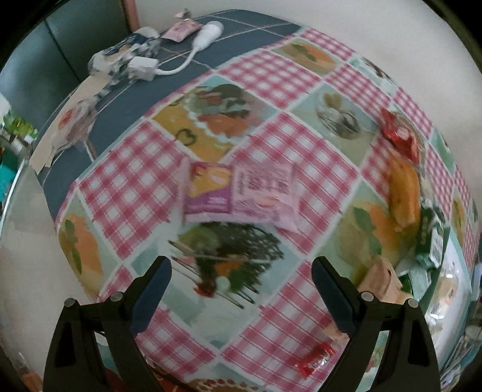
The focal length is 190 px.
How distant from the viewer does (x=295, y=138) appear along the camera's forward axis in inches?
7.61

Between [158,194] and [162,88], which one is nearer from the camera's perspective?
[158,194]

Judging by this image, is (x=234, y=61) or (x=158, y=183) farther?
(x=234, y=61)

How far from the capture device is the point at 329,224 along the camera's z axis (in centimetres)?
17.0

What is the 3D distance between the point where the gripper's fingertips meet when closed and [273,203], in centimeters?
4.6

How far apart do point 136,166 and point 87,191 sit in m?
0.07

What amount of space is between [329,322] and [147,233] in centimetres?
19.8

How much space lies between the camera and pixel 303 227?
16.8 centimetres

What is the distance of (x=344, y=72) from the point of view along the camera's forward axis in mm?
239

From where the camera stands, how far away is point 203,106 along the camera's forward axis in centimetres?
20.1

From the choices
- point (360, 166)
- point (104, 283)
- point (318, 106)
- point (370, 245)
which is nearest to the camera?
point (104, 283)

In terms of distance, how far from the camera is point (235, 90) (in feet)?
0.69

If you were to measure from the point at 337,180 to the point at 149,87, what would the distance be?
0.942 ft

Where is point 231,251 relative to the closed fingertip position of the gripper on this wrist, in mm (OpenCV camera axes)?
(-8, 4, 29)

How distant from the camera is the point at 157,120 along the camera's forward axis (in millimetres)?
193

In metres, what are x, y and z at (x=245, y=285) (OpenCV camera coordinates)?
(0.005, 0.068, 0.152)

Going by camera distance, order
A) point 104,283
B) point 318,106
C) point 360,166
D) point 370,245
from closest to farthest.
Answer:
point 104,283
point 370,245
point 360,166
point 318,106

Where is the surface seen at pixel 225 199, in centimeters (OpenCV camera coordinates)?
(-1.1, -0.5, 13.5)

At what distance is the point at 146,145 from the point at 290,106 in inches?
7.18

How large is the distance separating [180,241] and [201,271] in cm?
3.3

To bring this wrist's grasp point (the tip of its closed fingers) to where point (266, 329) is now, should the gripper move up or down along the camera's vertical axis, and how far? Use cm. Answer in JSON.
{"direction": "down", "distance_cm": 7.6}

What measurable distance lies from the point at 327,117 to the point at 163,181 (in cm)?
21.7

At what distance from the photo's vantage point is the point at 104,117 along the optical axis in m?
0.20

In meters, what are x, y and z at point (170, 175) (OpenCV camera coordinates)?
(-0.070, -0.031, 0.175)

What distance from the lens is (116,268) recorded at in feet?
0.47

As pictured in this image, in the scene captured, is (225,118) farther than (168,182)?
Yes

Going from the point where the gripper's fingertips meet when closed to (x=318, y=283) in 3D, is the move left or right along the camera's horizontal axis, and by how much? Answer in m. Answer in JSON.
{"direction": "right", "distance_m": 0.047}
